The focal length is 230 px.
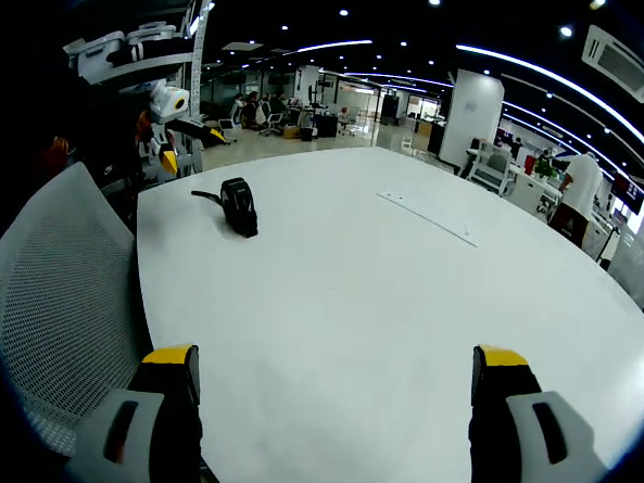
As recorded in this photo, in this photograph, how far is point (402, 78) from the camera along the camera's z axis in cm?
507.5

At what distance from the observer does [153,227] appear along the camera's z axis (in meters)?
0.400

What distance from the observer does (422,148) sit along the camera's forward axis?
17.537 ft

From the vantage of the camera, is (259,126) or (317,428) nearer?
(317,428)

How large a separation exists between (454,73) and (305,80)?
13.292 ft

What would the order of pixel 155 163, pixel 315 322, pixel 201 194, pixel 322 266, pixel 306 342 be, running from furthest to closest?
pixel 155 163 > pixel 201 194 > pixel 322 266 > pixel 315 322 > pixel 306 342

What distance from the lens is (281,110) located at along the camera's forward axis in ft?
15.232

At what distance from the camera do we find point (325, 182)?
0.650m

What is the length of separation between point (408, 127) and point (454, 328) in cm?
669.3

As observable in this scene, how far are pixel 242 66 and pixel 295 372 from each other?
24.278ft

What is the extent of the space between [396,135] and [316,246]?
6.139 m

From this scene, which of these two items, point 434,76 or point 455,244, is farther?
point 434,76

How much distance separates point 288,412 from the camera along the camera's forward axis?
0.175m

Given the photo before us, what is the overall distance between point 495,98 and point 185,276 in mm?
6299

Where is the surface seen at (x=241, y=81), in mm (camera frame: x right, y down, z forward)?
(-2304, -4510, 5091)

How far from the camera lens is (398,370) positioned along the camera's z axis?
0.720 ft

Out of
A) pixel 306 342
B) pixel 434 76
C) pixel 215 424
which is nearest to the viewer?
pixel 215 424

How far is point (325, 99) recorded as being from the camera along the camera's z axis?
545.4cm

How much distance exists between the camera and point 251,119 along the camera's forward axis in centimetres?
486.3

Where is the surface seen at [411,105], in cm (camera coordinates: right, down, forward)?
(252.0, -388.9, 540.8)

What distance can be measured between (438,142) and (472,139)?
0.998 meters

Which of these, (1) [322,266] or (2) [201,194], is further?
(2) [201,194]

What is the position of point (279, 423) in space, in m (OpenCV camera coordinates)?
(-0.041, 0.172, 0.164)
